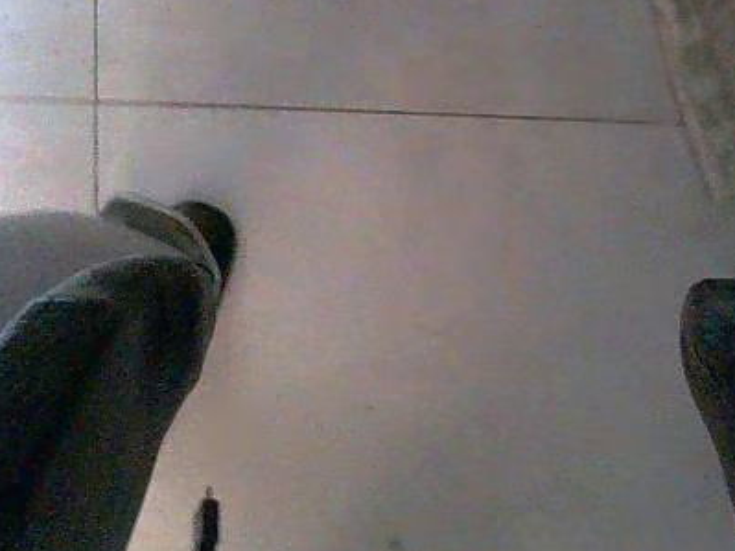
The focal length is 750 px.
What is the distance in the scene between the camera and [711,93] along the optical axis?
65.3 centimetres

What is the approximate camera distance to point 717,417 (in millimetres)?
94

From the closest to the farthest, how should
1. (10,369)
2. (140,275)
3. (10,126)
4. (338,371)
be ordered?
(10,369), (140,275), (10,126), (338,371)

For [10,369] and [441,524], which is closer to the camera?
[10,369]

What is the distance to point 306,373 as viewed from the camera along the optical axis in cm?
63.7

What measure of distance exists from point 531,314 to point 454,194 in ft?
0.420

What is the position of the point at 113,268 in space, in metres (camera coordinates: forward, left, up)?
(0.092, 0.031, 0.001)

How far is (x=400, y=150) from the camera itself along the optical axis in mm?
617

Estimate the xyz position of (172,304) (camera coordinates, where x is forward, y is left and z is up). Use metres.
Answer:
(0.095, 0.025, -0.004)

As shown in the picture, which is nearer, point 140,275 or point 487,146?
point 140,275

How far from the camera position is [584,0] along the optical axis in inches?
24.48

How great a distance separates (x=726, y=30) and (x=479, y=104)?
9.34 inches

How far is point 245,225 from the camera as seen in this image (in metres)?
0.608

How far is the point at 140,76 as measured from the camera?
22.68 inches

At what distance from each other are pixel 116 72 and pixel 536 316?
403 millimetres

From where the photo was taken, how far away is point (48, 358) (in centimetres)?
6.9

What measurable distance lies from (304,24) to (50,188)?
237 millimetres

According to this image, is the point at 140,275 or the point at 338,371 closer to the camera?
the point at 140,275

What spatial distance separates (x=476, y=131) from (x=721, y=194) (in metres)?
0.239

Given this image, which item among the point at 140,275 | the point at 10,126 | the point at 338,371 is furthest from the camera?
the point at 338,371

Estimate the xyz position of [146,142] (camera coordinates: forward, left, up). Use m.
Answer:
(0.586, 0.174, 0.105)

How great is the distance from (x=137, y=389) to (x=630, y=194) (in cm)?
63.5

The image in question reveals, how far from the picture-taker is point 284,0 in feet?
1.912
